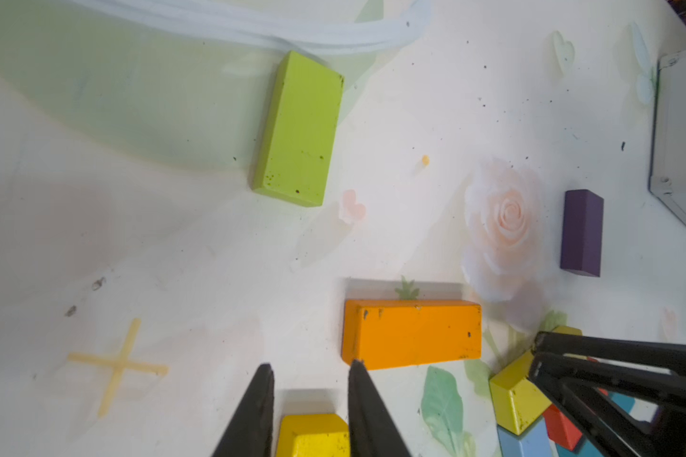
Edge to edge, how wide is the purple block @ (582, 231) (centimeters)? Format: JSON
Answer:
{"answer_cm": 3.1}
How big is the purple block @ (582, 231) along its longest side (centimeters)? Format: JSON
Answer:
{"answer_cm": 6.3}
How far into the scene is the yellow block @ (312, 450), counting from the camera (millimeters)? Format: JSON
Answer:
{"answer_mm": 136}
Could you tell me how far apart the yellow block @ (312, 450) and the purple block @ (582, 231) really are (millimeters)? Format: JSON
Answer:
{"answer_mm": 246}
